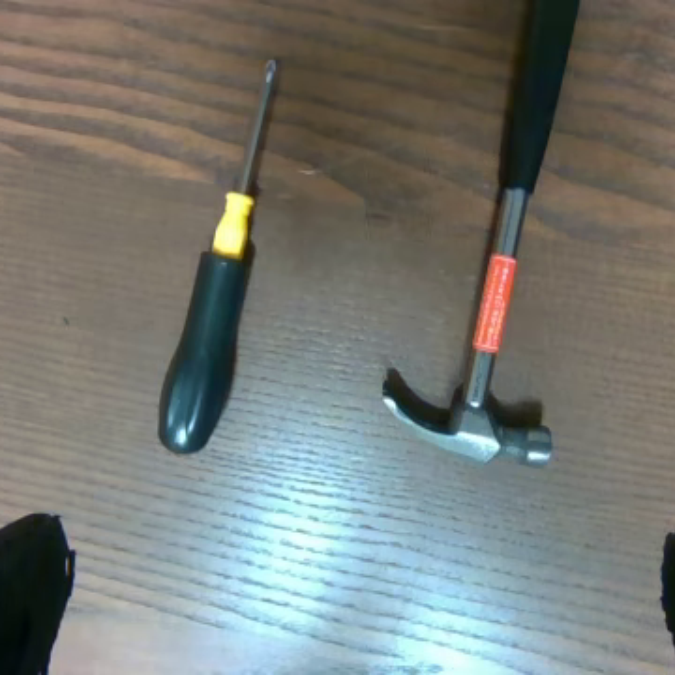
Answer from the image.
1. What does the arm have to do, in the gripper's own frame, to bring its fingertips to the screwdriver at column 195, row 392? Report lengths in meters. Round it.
0.06 meters to the left, 0.04 meters down, 0.12 meters forward
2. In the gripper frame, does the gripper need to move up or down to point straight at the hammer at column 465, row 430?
down
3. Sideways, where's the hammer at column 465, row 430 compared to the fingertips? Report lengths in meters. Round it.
0.04 meters to the right
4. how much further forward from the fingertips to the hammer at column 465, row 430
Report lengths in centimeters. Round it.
about 12 centimeters
